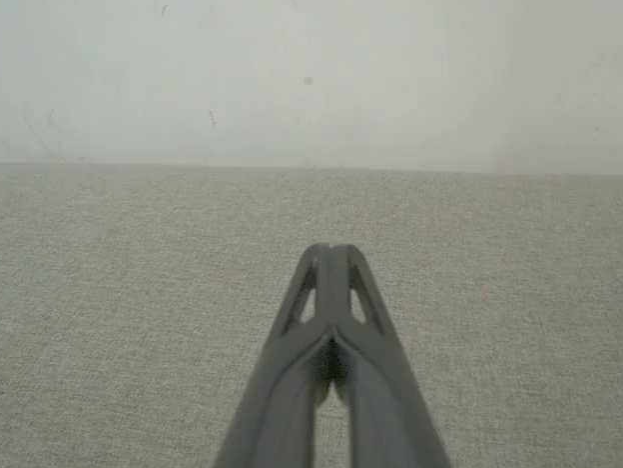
From where the picture was taken, point x=622, y=239 is about 0.33 m away.
Point x=401, y=280 is at a depth of 0.31 m.
Measured from the camera, the farther of point x=364, y=48 and point x=405, y=238 is point x=364, y=48.
Taking depth into account, point x=62, y=10 and point x=478, y=34 are 0.47 m apart.
The photo places point x=456, y=112 at a depth of 0.53 m.
Between point x=478, y=34 and point x=62, y=10, the more distant from the lens is point x=62, y=10.
The distance separating point x=622, y=239 and point x=405, y=238 is roughly 0.15 m.
The vector from point x=456, y=112 to point x=364, y=48 has a length of 0.12 m.
